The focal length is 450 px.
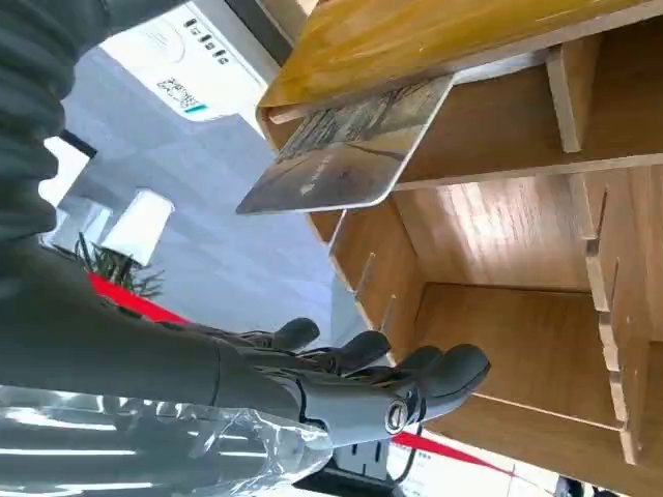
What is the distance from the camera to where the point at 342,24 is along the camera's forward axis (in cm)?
15.3

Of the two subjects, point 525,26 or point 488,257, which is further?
point 488,257

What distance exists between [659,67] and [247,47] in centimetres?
15.2

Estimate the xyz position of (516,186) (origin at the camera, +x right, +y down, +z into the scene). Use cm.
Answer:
(7.0, -2.3, 16.6)

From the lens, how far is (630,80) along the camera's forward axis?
0.10m

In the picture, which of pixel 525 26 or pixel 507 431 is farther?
pixel 507 431

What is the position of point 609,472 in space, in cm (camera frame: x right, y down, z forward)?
(10.4, 8.4, 16.1)

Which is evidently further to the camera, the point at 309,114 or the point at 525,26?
the point at 309,114

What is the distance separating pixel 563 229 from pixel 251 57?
0.482 ft

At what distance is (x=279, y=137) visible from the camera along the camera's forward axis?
0.16 metres

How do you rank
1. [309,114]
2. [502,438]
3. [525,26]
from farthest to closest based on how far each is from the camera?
[502,438]
[309,114]
[525,26]

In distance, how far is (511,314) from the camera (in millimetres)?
193

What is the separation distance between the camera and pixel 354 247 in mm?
194

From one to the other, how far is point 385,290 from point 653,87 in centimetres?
13.3

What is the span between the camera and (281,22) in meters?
0.20

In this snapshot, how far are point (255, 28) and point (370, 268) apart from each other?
11.5 cm

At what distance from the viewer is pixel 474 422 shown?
20.4 cm

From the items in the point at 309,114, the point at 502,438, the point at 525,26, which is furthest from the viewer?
the point at 502,438

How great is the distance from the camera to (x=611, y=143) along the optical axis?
9.8 centimetres

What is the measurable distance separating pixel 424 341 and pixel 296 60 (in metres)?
0.14

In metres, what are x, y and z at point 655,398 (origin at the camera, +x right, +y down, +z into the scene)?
(0.124, 0.057, 0.164)

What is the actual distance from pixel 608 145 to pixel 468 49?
0.04m

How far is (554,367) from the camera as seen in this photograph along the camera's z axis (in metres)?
0.17
